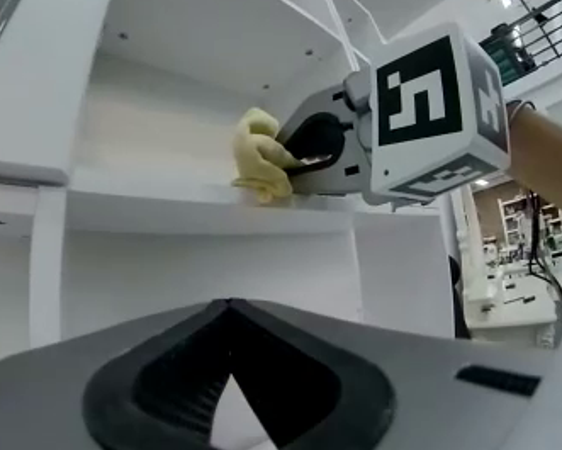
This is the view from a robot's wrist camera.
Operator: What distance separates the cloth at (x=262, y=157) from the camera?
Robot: 21.0 cm
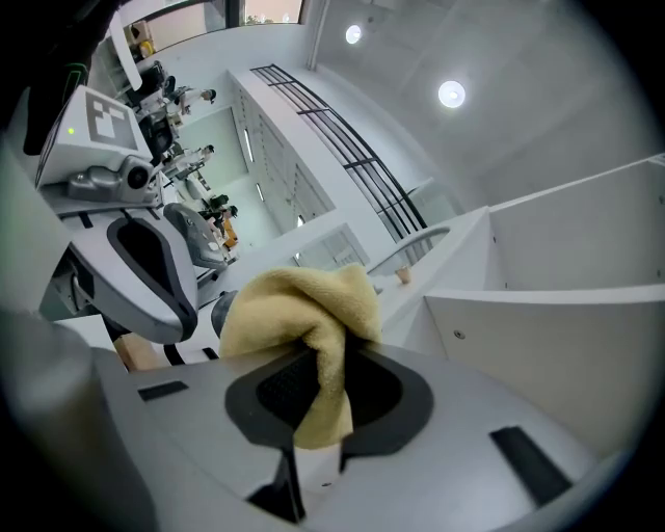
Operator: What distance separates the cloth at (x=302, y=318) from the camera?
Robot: 8.7 cm
